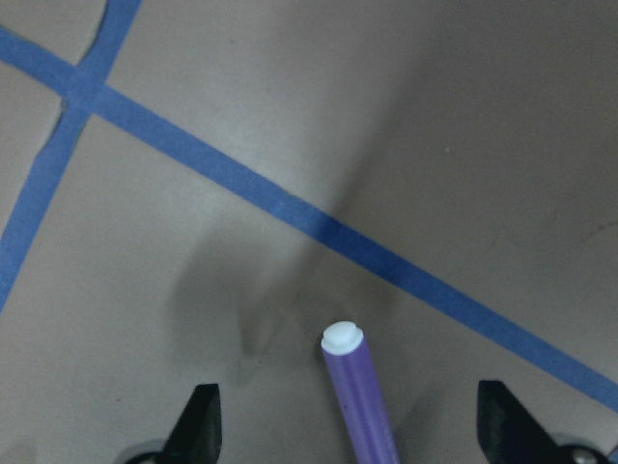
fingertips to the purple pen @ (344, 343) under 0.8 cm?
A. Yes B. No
B
